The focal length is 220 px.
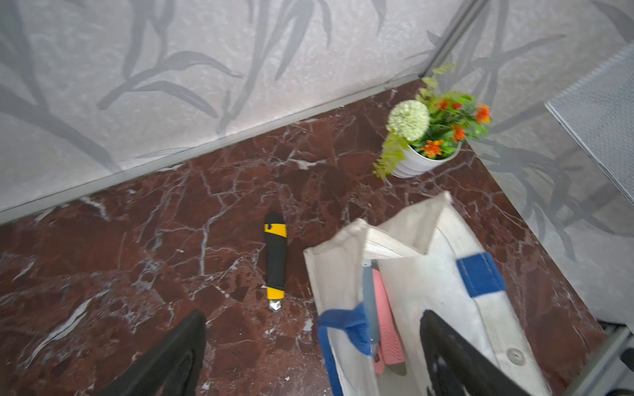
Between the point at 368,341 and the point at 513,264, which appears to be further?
the point at 513,264

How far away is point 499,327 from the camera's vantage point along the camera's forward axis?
0.22 m

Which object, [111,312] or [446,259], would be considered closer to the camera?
[446,259]

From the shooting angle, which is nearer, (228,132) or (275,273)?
(275,273)

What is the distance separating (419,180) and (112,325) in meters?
0.63

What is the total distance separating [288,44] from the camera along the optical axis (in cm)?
38.9

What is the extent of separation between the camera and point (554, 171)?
503 millimetres

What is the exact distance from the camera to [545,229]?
0.56m

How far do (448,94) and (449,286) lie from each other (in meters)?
0.29

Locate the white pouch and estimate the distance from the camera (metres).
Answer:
(428,280), 0.276 metres

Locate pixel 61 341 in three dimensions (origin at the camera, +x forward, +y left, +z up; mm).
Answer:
(326, 375, -200)

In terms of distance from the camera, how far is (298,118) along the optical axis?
52.8 cm

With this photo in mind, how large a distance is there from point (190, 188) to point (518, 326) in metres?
0.51

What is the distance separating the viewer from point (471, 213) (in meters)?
0.52

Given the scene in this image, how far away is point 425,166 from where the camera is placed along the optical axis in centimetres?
42.9

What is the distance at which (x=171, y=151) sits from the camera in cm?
45.0

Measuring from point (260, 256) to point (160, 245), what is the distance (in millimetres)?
172

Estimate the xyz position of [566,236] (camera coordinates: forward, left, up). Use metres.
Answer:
(0.526, -0.597, -0.087)
